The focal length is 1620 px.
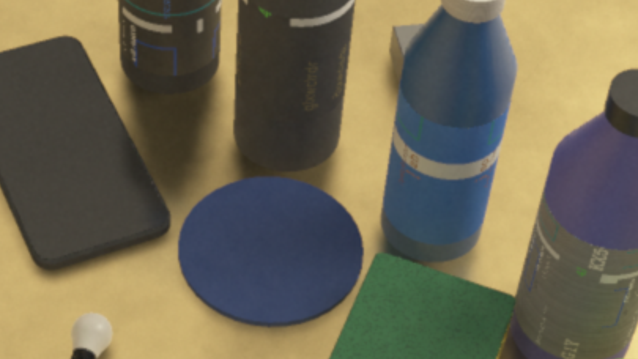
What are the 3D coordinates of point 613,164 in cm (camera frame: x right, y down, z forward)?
(13.0, -0.7, 71.1)

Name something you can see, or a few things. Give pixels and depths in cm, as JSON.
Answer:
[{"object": "bottle", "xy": [600, 229], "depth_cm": 72.4}, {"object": "coaster", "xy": [270, 251], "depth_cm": 84.7}, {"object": "phone", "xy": [60, 151], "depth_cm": 87.6}]

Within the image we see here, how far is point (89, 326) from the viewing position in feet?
2.588

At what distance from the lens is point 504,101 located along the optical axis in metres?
0.776

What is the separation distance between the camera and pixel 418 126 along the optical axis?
785 mm

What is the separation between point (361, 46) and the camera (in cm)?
95.7

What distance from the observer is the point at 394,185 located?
83.0cm

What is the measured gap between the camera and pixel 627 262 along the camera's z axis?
74.0 centimetres

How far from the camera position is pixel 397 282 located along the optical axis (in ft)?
2.638

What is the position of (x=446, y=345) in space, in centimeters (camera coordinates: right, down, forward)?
(6.2, 8.0, 78.1)

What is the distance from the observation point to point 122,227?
0.845 m
